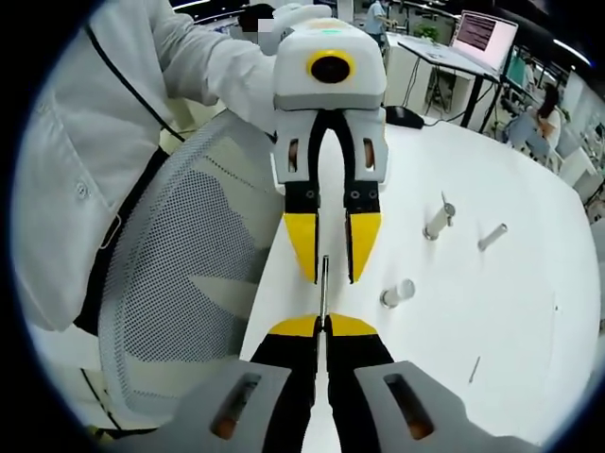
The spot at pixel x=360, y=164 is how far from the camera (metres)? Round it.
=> 0.13 m
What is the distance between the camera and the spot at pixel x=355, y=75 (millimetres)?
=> 92 mm
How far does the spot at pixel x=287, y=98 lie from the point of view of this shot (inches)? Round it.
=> 5 in
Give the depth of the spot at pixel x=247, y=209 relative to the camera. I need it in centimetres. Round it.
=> 30 cm
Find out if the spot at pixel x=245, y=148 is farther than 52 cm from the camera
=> No
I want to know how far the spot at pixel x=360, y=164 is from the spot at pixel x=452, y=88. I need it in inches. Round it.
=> 99 in
